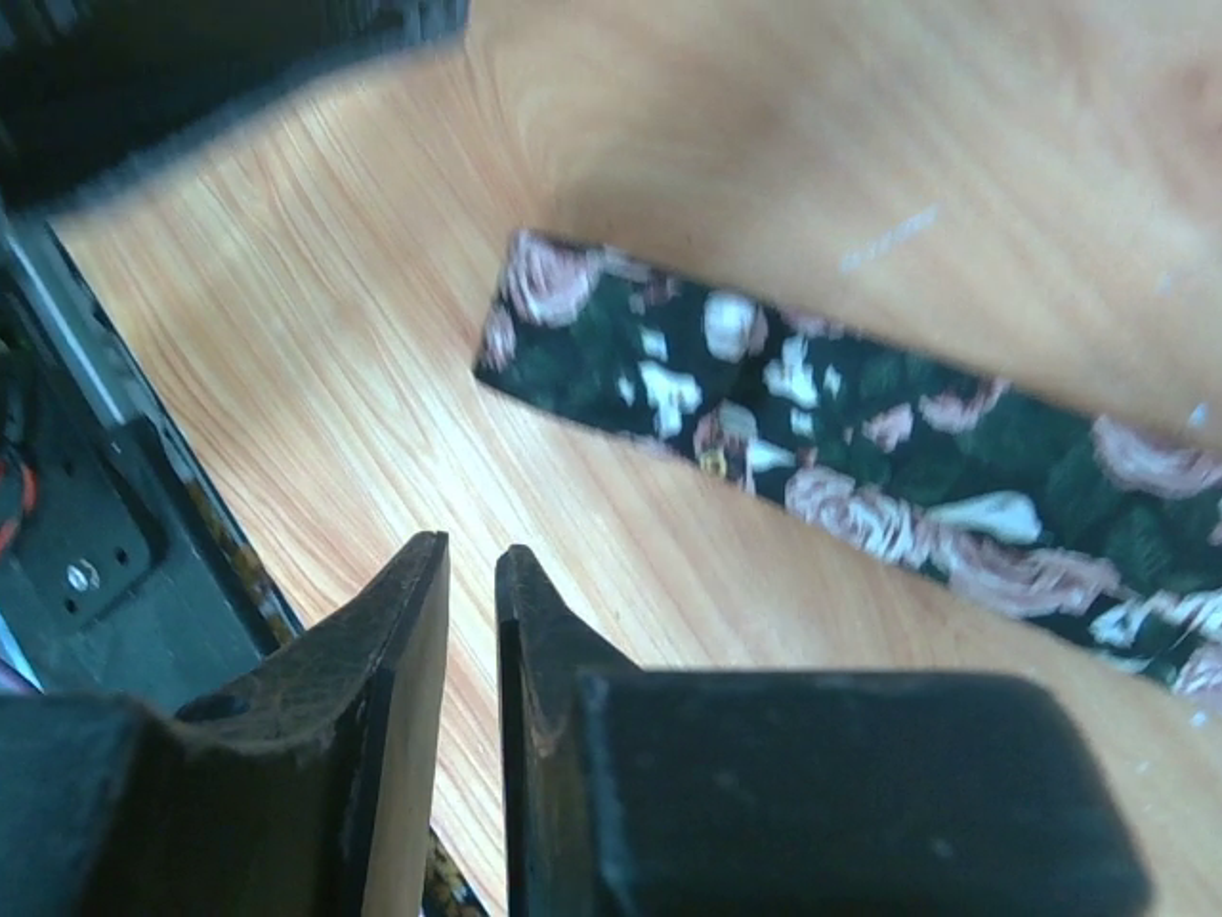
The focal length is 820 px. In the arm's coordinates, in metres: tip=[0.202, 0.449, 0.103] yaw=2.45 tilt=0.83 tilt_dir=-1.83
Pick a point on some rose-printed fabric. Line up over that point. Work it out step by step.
Rose-printed fabric: pixel (1125, 539)
Spot straight below the gripper: (609, 480)
Gap right in the image: about 0.113 m
Gap up in the image: about -0.002 m
Image right, in the arm's axes = (cos(yaw), sin(yaw)) = (cos(2.45), sin(2.45)) = (-0.770, 0.638)
Image up, in the arm's axes = (-sin(yaw), cos(yaw)) = (-0.638, -0.770)
Move = gap right * image right + gap up * image up = 0.113 * (-0.770, 0.638) + (-0.002) * (-0.638, -0.770) = (-0.086, 0.074) m
New position = tip + move = (0.202, 0.449) + (-0.086, 0.074) = (0.116, 0.523) m
Length of the move = sqrt((-0.086)^2 + 0.074^2) = 0.113 m
Lined up before moving (within 0.02 m)? 0.113 >= 0.02, so no
